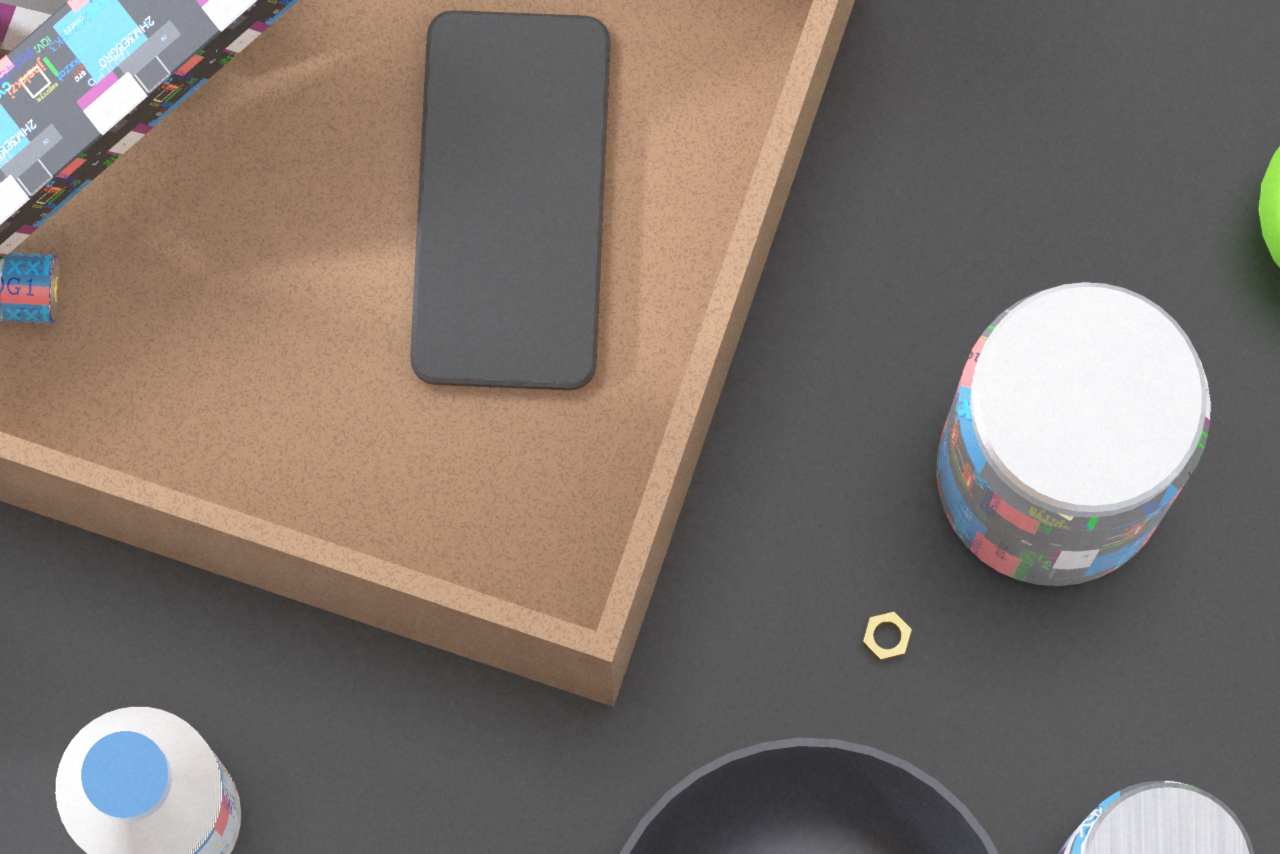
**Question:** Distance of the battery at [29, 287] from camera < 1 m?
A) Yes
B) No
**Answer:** B

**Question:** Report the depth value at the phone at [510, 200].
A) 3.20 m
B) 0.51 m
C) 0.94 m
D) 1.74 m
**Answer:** D

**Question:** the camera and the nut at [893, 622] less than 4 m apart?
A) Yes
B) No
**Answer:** A

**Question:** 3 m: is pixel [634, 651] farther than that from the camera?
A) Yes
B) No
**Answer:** B

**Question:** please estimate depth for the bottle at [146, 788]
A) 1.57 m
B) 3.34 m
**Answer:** A

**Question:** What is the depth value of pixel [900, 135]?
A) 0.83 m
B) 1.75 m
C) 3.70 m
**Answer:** B

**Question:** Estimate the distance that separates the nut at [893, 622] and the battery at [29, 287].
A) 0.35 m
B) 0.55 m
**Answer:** A

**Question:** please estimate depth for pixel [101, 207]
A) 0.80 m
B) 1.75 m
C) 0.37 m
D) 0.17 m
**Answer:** B

